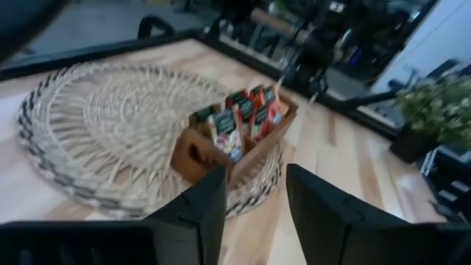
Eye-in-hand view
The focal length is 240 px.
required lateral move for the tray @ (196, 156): Left.
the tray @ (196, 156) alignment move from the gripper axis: Left 6 cm, down 6 cm.
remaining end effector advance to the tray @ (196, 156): 15 cm.
